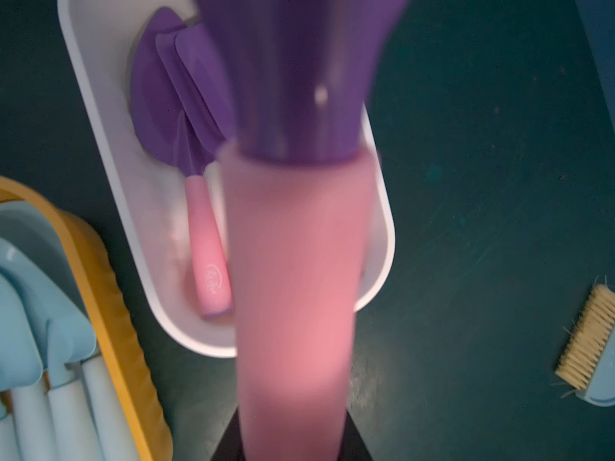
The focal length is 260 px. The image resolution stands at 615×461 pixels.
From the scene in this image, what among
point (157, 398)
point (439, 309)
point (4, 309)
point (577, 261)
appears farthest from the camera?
point (577, 261)

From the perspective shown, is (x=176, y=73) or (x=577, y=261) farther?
(x=577, y=261)

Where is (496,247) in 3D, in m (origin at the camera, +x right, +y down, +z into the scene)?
(0.194, 0.018, 0.280)

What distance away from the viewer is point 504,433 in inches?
10.99

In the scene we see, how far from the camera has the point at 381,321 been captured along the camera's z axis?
247 mm

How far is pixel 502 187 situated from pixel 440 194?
0.07 metres

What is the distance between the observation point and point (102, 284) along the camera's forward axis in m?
0.15

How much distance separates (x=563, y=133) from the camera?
0.30 metres

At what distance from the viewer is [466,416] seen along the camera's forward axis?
0.27 metres

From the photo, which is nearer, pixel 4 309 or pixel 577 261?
pixel 4 309

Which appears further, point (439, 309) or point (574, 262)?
point (574, 262)

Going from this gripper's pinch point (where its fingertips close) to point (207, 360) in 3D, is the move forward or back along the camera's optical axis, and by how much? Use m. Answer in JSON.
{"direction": "forward", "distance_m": 0.115}

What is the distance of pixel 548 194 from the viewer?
296 millimetres

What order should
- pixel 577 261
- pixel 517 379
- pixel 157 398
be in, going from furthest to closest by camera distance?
1. pixel 577 261
2. pixel 517 379
3. pixel 157 398

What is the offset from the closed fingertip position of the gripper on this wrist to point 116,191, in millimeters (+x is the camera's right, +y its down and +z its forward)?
(-103, -75, 49)

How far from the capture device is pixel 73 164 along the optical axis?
0.618 feet

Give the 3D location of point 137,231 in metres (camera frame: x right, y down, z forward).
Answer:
(-0.099, 0.001, 0.144)

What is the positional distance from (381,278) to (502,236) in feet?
0.59

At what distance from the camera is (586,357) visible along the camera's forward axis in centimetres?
30.0

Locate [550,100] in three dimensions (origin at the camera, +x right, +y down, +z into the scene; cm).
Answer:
(25.7, -12.9, 29.9)

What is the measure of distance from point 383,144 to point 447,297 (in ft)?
0.51

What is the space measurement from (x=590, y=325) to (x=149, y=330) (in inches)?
17.81

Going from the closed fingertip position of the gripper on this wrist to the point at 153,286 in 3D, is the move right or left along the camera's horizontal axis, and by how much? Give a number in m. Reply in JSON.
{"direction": "left", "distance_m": 0.082}

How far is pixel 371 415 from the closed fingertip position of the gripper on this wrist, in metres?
0.20

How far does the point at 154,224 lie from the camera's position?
173 millimetres

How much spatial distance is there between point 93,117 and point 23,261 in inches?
3.56

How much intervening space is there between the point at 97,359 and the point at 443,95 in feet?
1.19
